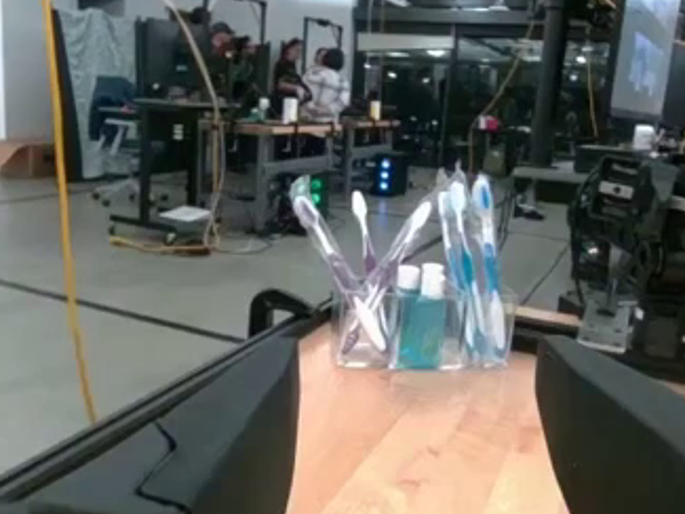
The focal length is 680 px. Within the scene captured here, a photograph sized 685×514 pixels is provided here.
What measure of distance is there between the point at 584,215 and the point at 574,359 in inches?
22.53

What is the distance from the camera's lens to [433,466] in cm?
50.7

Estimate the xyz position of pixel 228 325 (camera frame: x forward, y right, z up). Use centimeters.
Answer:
(318.2, -52.5, -31.6)

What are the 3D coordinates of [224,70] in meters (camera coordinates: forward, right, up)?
(4.899, -0.848, 1.346)

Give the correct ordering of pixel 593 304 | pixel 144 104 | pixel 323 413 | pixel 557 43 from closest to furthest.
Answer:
1. pixel 323 413
2. pixel 593 304
3. pixel 557 43
4. pixel 144 104

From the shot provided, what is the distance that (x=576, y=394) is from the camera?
90 mm

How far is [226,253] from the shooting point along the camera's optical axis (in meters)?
4.492

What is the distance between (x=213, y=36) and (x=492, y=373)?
4714mm

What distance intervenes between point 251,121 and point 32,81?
8.486 feet

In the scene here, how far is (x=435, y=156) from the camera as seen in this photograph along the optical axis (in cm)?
575.4

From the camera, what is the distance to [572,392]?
0.091 m

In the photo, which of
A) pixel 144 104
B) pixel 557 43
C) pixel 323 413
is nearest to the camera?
pixel 323 413

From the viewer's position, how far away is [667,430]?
0.072 meters

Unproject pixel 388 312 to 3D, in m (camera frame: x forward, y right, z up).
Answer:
(0.682, 0.046, -0.055)

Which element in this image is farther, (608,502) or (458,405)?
(458,405)

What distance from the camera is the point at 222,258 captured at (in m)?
4.362

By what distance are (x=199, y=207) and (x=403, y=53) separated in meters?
2.187

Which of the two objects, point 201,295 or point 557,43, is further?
point 201,295

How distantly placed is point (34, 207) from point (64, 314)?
102.00 inches

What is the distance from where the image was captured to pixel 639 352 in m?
0.719

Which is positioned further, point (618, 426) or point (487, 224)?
point (487, 224)

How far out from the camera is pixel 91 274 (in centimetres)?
383.0

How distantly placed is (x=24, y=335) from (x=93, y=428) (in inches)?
104.17
